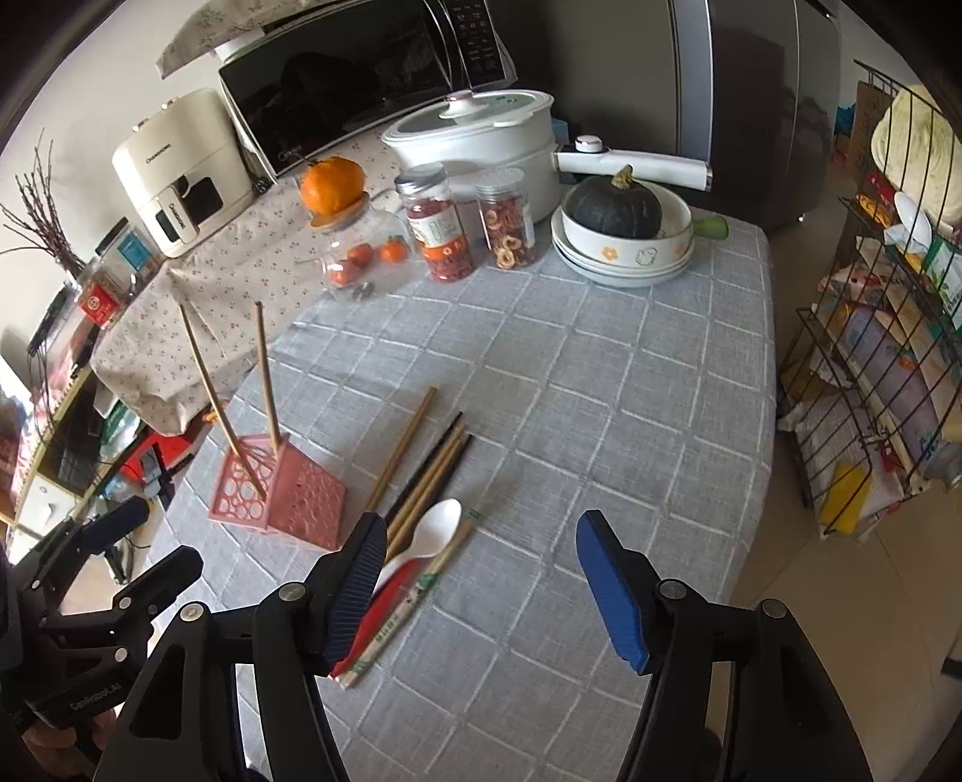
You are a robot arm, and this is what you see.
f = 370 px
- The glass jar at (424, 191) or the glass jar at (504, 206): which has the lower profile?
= glass jar at (504, 206)
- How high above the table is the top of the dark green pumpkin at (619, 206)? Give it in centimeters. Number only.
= 10.7
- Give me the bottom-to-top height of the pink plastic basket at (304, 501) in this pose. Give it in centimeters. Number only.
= 9.9
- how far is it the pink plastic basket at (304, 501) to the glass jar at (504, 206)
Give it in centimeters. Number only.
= 35.7
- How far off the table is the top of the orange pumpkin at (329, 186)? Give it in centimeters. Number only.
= 18.7
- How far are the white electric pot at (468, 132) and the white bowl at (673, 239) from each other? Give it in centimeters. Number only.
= 24.6
